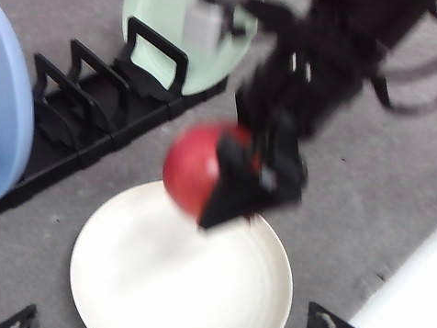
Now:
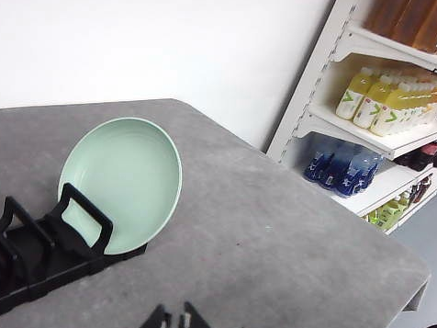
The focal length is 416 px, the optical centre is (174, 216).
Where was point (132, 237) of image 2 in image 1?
[210, 73]
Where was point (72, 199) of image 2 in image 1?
[139, 36]
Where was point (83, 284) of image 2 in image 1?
[164, 130]
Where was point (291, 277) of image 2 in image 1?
[399, 99]
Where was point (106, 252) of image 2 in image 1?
[183, 92]
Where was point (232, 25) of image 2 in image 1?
out of view
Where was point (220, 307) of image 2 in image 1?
[316, 140]
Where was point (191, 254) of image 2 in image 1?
hidden
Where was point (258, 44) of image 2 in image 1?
out of view
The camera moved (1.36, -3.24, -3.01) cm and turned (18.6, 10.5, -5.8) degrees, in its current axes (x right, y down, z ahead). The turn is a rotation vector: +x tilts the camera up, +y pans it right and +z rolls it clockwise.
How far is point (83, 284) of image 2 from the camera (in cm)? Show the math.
Same point in image 1: (164, 130)
Lens distortion: small
With the camera's turn undone = (164, 130) rotated by (-18.6, -10.5, 5.8) degrees = (89, 262)
Shift in y = 262 - 284 = -22 px
Pixels from centre = 262 - 216 = 46 px
Depth = (focal length * move down - pixels from centre * move ahead) / shift = (416 * (-3.24) - 46 * (-3.01)) / (-22) = (-1347.84 - (-138.46)) / (-22) = -1209.38 / (-22) = 55.0 cm
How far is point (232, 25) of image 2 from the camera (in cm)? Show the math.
Same point in image 1: out of view, so can't triangulate
Estimated depth: about 123.9 cm
